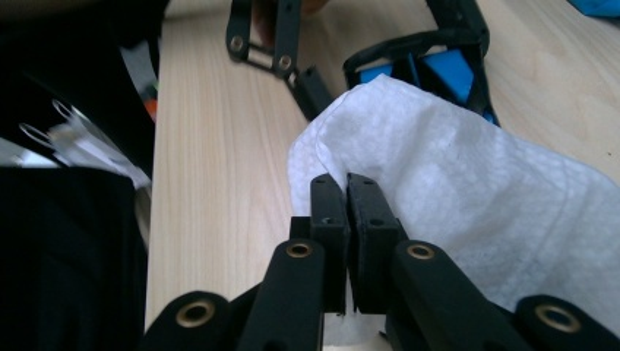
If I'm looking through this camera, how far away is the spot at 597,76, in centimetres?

Roughly 16.4 cm from the viewpoint.

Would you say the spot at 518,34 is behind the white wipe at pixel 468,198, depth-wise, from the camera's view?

Yes

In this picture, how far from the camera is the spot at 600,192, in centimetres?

Depth: 11.3 cm.

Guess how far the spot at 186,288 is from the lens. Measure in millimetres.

Around 168 mm.

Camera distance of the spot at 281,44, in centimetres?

Looks like 14.0 cm.

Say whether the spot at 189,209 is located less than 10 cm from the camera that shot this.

No

